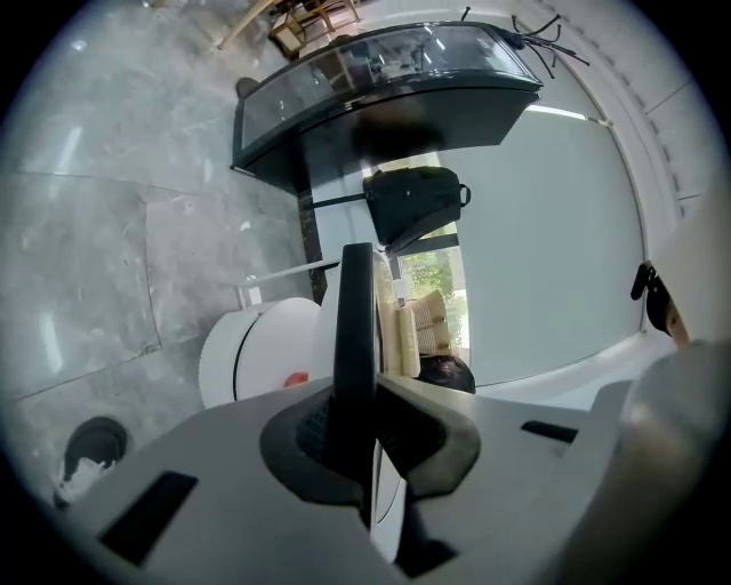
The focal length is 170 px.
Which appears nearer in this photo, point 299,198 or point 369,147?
point 369,147

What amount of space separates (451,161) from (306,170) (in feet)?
2.712

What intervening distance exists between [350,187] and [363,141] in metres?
0.291

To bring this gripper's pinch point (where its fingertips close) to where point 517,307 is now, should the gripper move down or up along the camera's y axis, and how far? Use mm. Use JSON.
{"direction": "down", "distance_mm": 54}

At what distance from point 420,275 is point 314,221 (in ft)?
2.219

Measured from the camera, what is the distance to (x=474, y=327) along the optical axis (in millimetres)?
874

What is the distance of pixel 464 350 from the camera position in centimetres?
89.7

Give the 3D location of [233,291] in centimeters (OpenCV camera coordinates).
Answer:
(-40.4, 0.9, 46.3)

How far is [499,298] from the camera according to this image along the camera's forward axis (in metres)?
0.823

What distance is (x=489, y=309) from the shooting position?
0.844m

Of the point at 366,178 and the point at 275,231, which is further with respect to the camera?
the point at 366,178

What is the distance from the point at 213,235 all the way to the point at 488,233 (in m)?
1.211

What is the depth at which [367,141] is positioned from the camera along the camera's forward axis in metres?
0.521

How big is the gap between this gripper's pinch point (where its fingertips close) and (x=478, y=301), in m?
0.977

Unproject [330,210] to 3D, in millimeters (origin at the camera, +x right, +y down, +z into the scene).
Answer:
(-172, -403, 836)

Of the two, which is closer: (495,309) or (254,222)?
(254,222)

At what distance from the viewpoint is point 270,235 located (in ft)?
2.065

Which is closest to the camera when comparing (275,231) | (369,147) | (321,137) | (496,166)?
(321,137)

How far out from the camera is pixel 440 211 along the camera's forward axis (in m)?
0.732

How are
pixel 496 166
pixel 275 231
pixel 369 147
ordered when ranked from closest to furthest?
pixel 369 147, pixel 275 231, pixel 496 166

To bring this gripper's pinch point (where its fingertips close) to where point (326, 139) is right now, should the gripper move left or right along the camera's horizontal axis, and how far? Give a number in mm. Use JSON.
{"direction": "left", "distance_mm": 143}

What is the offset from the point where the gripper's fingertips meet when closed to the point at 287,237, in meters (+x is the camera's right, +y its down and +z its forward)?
(-0.355, -0.289, 0.618)

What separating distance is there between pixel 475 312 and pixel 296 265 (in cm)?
98.1

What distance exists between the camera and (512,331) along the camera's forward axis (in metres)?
0.809

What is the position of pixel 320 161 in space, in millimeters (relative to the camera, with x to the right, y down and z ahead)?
(-185, -541, 625)

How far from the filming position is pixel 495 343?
84.2 cm

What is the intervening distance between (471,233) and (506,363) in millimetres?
805
